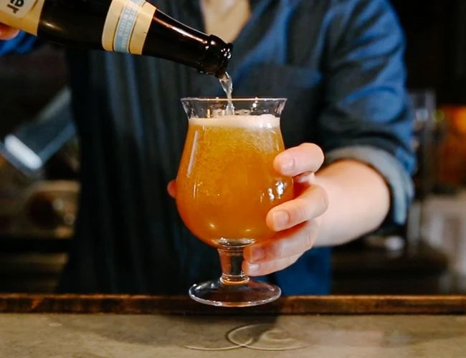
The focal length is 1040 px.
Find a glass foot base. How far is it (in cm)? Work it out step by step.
Location: (234, 293)
Edges: (189, 293), (281, 293)
Span in pixels = 281 − 189 = 92 px
Physical span ≈ 7.1 cm
Depth = focal length × physical span ÷ span in pixels = 1040 × 7.1 ÷ 92 = 80.3 cm
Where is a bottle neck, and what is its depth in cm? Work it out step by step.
Location: (186, 46)
Edges: (148, 31), (228, 62)
Span in pixels = √((228 − 148)² + (62 − 31)²) = 86 px
Physical span ≈ 6.6 cm
Depth = focal length × physical span ÷ span in pixels = 1040 × 6.6 ÷ 86 = 79.8 cm
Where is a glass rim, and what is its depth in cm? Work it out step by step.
Location: (231, 99)
Edges: (181, 99), (287, 99)
Span in pixels = 287 − 181 = 106 px
Physical span ≈ 7.8 cm
Depth = focal length × physical span ÷ span in pixels = 1040 × 7.8 ÷ 106 = 76.5 cm
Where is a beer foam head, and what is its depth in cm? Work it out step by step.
Location: (238, 121)
Edges: (189, 121), (279, 121)
Span in pixels = 279 − 189 = 90 px
Physical span ≈ 6.6 cm
Depth = focal length × physical span ÷ span in pixels = 1040 × 6.6 ÷ 90 = 76.3 cm
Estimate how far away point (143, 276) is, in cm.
103.2
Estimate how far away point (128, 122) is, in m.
1.019
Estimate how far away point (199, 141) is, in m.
0.777
